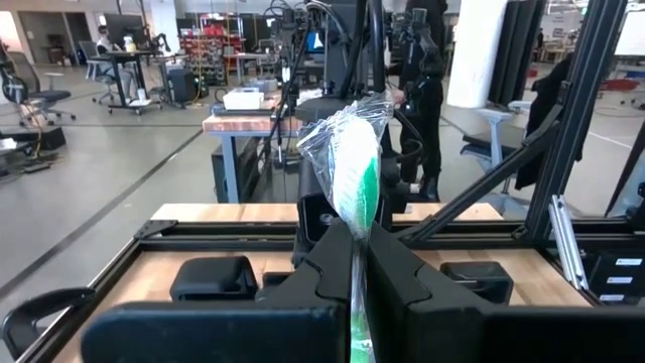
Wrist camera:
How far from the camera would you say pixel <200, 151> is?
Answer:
3.97 m.
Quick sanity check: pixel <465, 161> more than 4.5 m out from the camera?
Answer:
No.
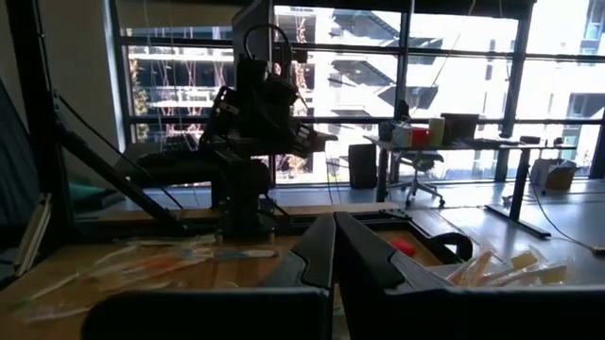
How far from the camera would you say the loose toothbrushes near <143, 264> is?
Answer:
0.52 m.
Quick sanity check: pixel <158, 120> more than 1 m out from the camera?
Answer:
Yes.
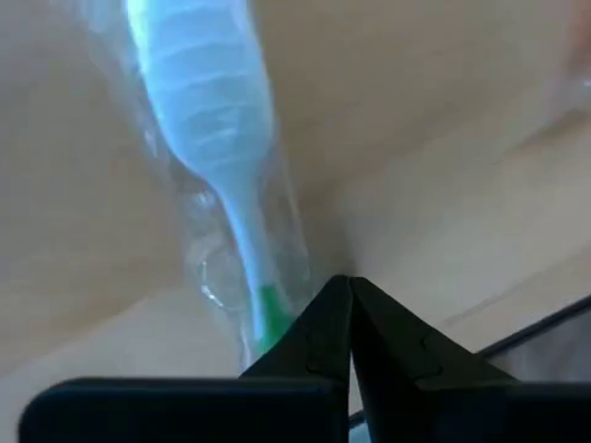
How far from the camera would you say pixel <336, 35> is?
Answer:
0.06 m.
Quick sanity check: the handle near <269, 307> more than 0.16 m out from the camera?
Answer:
No.
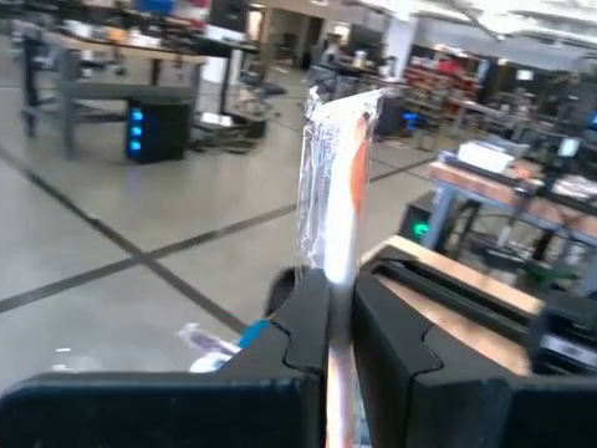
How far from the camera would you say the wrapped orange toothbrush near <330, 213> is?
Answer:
0.10 m.
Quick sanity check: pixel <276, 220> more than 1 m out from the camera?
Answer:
Yes.
